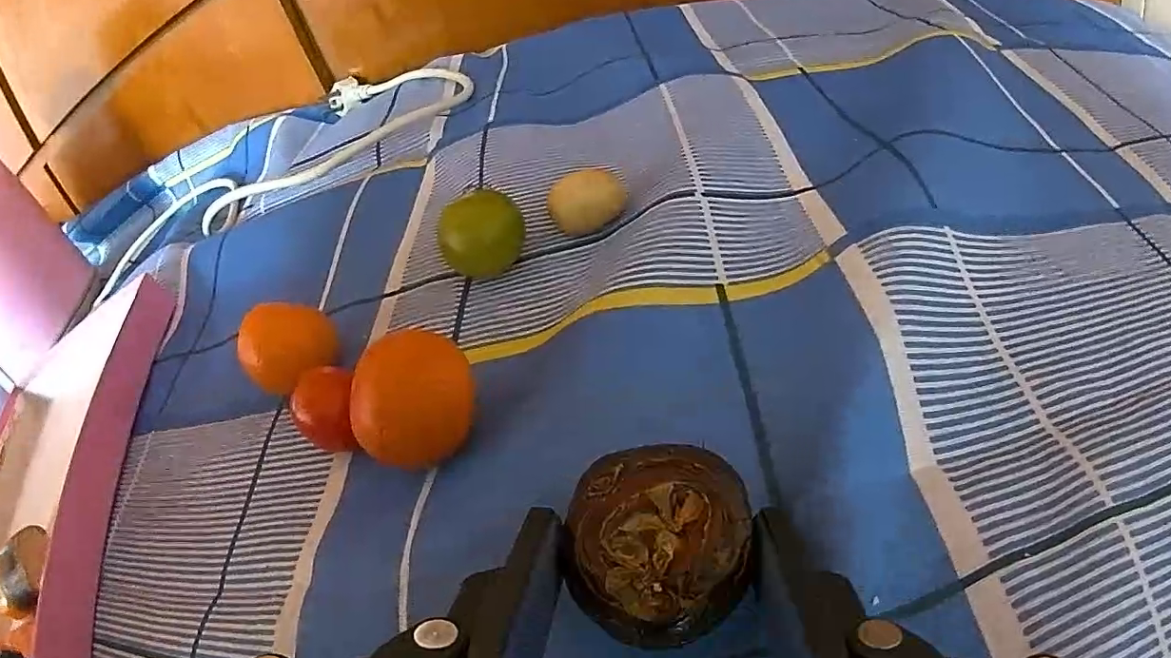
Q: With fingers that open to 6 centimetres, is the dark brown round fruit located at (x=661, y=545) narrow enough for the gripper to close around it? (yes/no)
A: yes
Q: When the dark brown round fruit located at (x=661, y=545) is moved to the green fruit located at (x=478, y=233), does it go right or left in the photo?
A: left
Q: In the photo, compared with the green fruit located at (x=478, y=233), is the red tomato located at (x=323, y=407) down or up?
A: down
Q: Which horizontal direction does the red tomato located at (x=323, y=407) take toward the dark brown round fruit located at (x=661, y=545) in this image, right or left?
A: right
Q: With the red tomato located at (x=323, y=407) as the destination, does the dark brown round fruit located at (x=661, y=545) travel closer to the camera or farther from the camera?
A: farther
